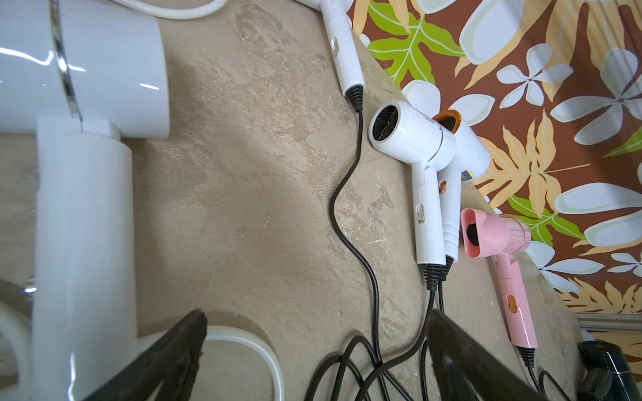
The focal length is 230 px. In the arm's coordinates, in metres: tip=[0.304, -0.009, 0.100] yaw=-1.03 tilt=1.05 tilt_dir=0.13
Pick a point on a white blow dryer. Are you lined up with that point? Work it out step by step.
White blow dryer: at (404, 134)
Spot straight below the gripper: (247, 320)
Offset right in the picture ~ 0.153 m
Offset up in the picture ~ 0.192 m
Picture right, in the arm's axes = (cos(yaw), sin(yaw)) = (cos(-1.03), sin(-1.03)) = (0.515, -0.857)
Picture up, in the arm's axes = (-sin(yaw), cos(yaw)) = (0.857, 0.515)
Move = offset right * picture right + offset up * picture up = 0.153 * (0.515, -0.857) + 0.192 * (0.857, 0.515) = (0.243, -0.032) m
New position = tip + move = (0.304, -0.009) + (0.243, -0.032) = (0.547, -0.041) m
Length of the move = sqrt(0.243**2 + (-0.032)**2) = 0.245 m
Lined up (within 0.02 m)? 0.245 >= 0.02, so no
